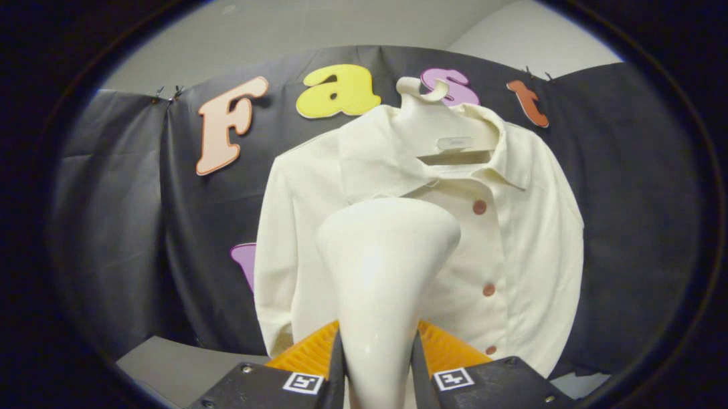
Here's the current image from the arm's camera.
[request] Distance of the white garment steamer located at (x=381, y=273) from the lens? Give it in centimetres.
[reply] Somewhere near 10.5 centimetres.
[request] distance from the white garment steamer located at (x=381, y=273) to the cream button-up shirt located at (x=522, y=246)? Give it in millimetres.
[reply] Roughly 189 millimetres in a straight line.
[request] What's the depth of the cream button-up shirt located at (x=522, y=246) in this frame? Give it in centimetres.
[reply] 19.4 centimetres or so.
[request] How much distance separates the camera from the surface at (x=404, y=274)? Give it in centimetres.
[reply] 10.5 centimetres from the camera.
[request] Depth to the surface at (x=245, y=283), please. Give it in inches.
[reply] Depth: 21.2 inches.
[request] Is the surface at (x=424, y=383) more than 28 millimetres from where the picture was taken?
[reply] yep
